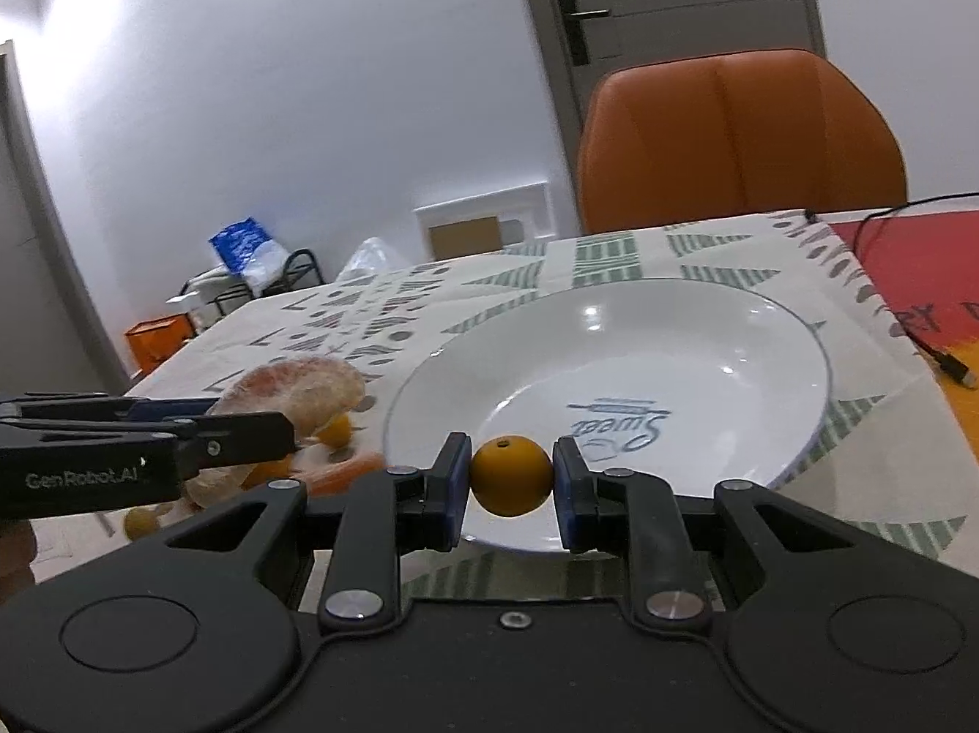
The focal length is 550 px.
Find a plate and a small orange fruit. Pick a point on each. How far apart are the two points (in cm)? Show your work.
Plate: pixel (693, 382), depth ≈ 27.3 cm
Small orange fruit: pixel (510, 468), depth ≈ 12.0 cm
Difference in the image plane ≈ 9.4 cm
Depth difference = 27.3 − 12.0 = 15.3 cm
Distance = √(difference in the image plane² + depth difference²) = √(9.4² + 15.3²) = 18.0 cm
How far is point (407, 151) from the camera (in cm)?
176.5
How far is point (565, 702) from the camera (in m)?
0.042
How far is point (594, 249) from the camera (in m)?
0.507
